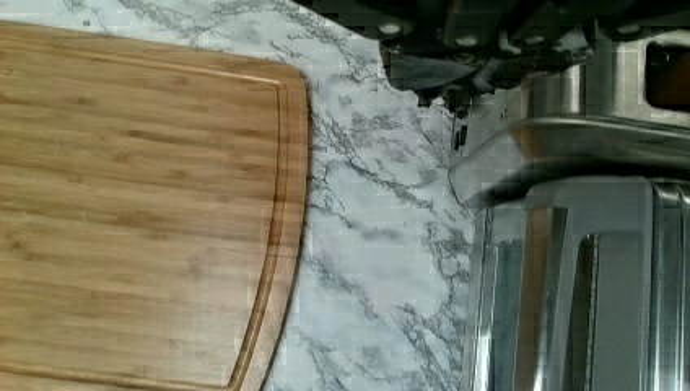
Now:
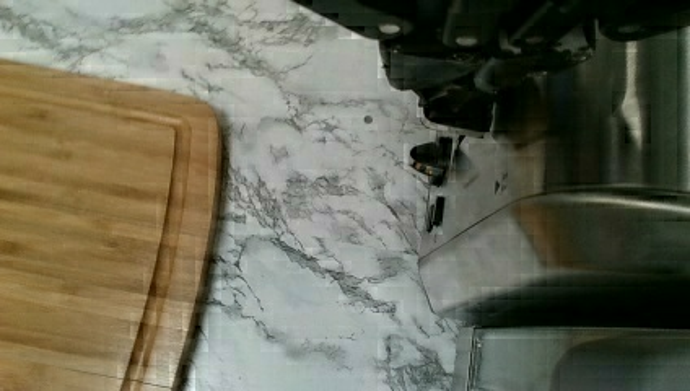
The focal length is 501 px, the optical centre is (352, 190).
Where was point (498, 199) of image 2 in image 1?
[502, 124]
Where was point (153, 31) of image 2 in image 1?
[246, 12]
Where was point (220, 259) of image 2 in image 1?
[313, 177]
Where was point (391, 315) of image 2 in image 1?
[430, 209]
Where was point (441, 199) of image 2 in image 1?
[465, 127]
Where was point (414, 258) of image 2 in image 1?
[443, 170]
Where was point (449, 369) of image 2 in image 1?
[470, 241]
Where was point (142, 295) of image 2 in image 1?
[270, 201]
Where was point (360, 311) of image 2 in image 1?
[409, 208]
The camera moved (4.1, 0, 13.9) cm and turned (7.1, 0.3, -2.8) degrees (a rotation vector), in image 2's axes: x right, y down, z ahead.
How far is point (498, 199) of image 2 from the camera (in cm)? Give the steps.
Match in image 1: (502, 124)
Lens distortion: small
Without the rotation = (502, 124) rotated by (-7.1, -0.3, 2.8) degrees = (500, 194)
Parallax in y = 194 − 199 = -5 px, too small to triangulate
Depth by eye ≈ 17.5 cm
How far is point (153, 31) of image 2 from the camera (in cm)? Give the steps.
Match in image 1: (246, 12)
Lens distortion: small
Without the rotation = (246, 12) rotated by (-7.1, -0.3, 2.8) degrees = (254, 74)
Parallax in x = 254 − 153 = 101 px
Pixels from centre = 254 − 352 = -98 px
Depth = (focal length × move right − pixels from centre × move ahead) ÷ parallax = (501 × 4.1 − (-98) × 13.9) ÷ 101 = (2054.1 − (-1362.2)) ÷ 101 = 3416.3 ÷ 101 = 33.8 cm
